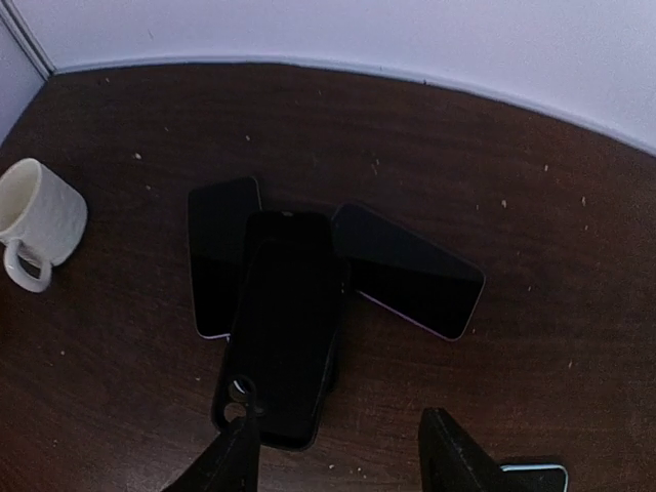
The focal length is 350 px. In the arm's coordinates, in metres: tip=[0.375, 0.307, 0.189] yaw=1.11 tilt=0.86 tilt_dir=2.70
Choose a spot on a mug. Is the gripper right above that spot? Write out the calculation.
Mug: pixel (42, 210)
Where the gripper would land: (347, 410)
Offset right in the picture: about -0.287 m
Offset up in the picture: about 0.152 m
Picture right, in the arm's axes = (cos(yaw), sin(yaw)) = (cos(1.11), sin(1.11)) = (0.445, 0.896)
Picture up, in the arm's axes = (-sin(yaw), cos(yaw)) = (-0.896, 0.445)
Move = offset right * picture right + offset up * picture up = -0.287 * (0.445, 0.896) + 0.152 * (-0.896, 0.445) = (-0.264, -0.190) m
Goal = tip + move = (0.375, 0.307) + (-0.264, -0.190) = (0.111, 0.117) m
Length of the move = sqrt((-0.264)^2 + (-0.190)^2) = 0.325 m
Lined up (within 0.02 m)? 0.325 >= 0.02, so no
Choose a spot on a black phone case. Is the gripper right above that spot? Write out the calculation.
Black phone case: pixel (281, 349)
Where the gripper would land: (347, 410)
Offset right in the picture: about -0.045 m
Offset up in the picture: about 0.046 m
Picture right, in the arm's axes = (cos(yaw), sin(yaw)) = (cos(1.11), sin(1.11)) = (0.445, 0.896)
Picture up, in the arm's axes = (-sin(yaw), cos(yaw)) = (-0.896, 0.445)
Move = offset right * picture right + offset up * picture up = -0.045 * (0.445, 0.896) + 0.046 * (-0.896, 0.445) = (-0.061, -0.020) m
Goal = tip + move = (0.375, 0.307) + (-0.061, -0.020) = (0.314, 0.287) m
Length of the move = sqrt((-0.061)^2 + (-0.020)^2) = 0.064 m
Lined up (within 0.02 m)? 0.064 >= 0.02, so no
